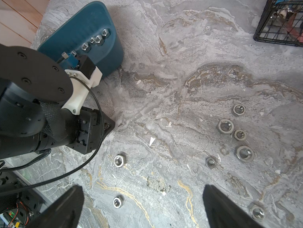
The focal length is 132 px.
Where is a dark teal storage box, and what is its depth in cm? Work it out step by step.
Pixel: (89, 22)
Opposite edges: (66, 22), (110, 73)
Span in pixels = sqrt((110 - 66)^2 + (73 - 22)^2) = 67 px
Real span: about 17.9 cm
Distance = focal length * real span / span in pixels = 132 * 17.9 / 67 = 35.3 cm
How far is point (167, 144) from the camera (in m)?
0.268
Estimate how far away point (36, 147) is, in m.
0.172
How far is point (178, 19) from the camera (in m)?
0.313
